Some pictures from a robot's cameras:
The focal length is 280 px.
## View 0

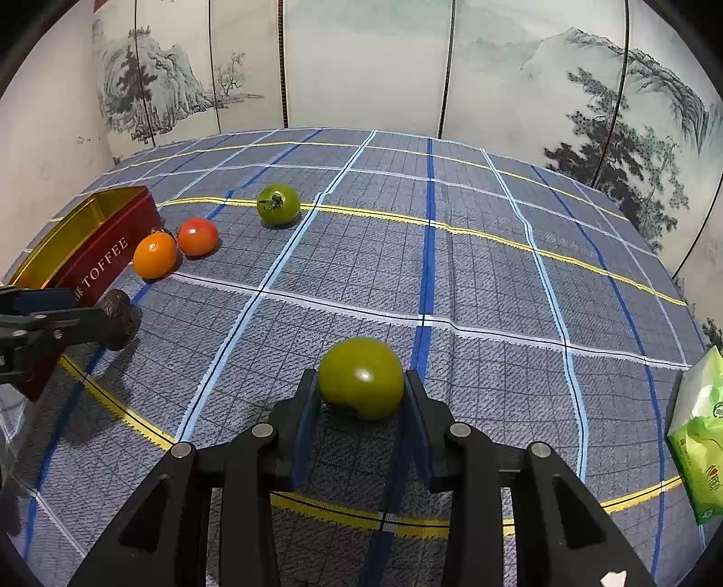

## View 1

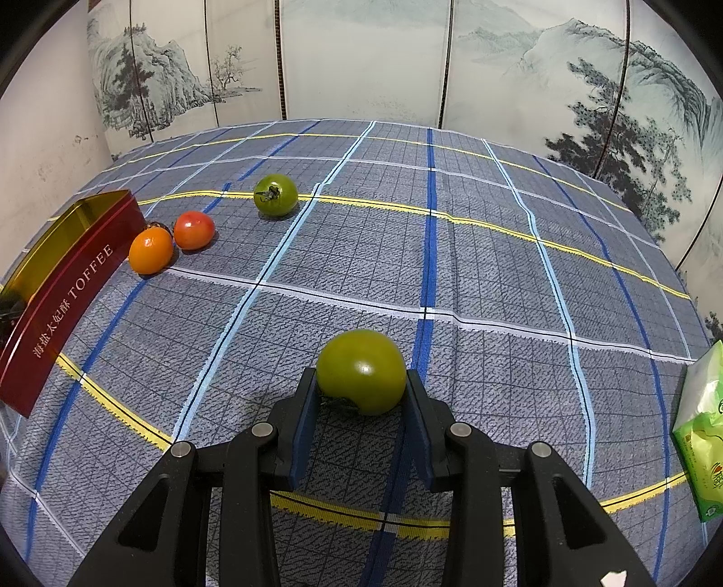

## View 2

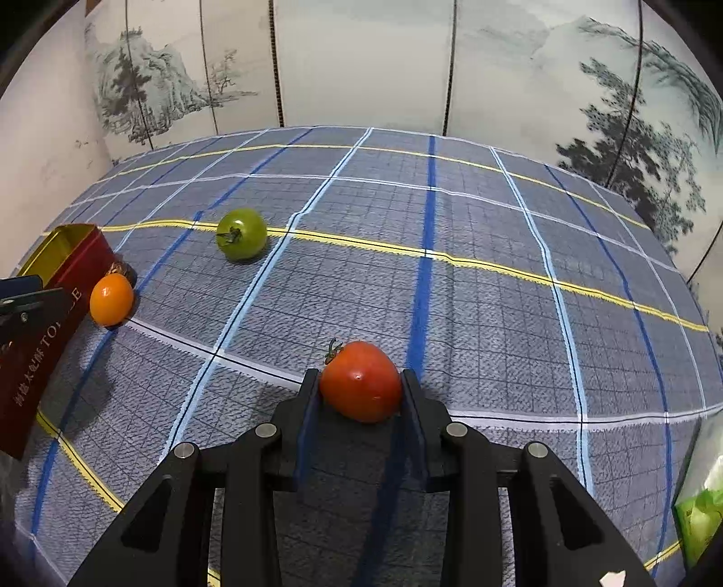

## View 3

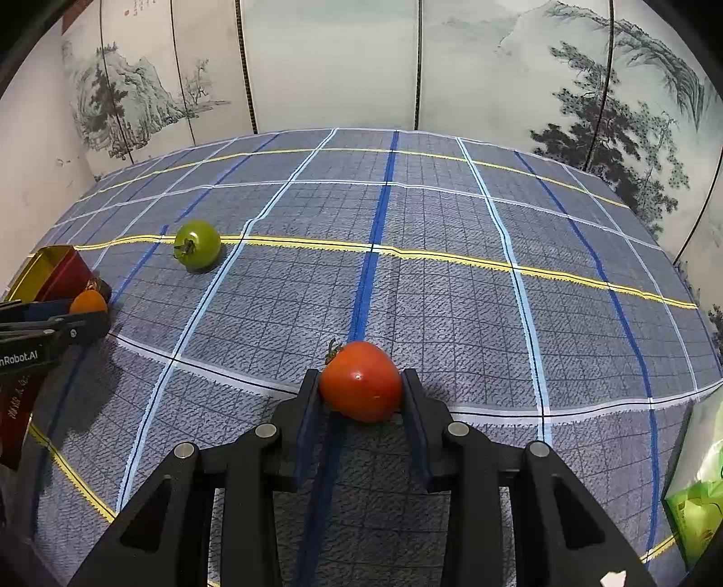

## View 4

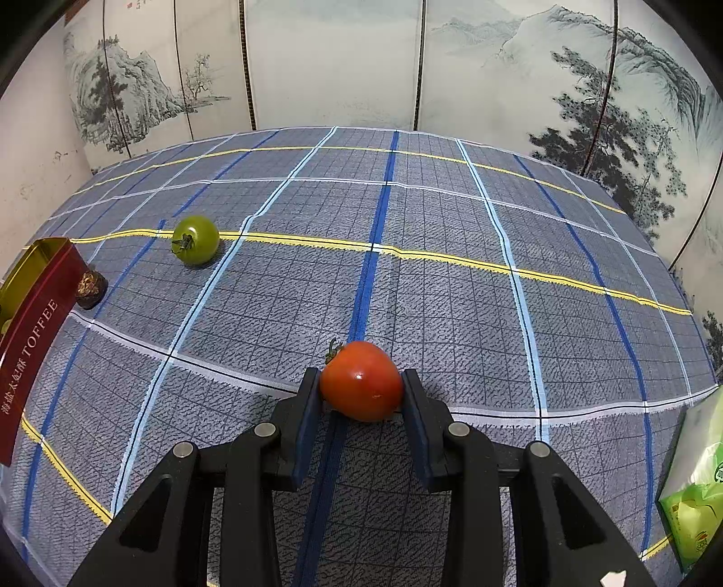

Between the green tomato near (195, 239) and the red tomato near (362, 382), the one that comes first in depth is the red tomato.
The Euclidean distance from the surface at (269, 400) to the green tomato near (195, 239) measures 120 millimeters.
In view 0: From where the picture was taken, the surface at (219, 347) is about 145 millimeters away.
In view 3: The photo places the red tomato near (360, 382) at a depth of 99 millimeters.
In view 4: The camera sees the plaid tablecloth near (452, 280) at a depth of 172 millimeters.
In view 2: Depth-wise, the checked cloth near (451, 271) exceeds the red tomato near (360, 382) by 78 millimeters.
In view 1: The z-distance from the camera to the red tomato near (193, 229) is 176 millimeters.
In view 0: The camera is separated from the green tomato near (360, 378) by 100 millimeters.
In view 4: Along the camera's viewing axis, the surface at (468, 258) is 187 millimeters out.
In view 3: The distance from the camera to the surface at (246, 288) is 171 millimeters.
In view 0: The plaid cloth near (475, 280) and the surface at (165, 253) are 231 millimeters apart.
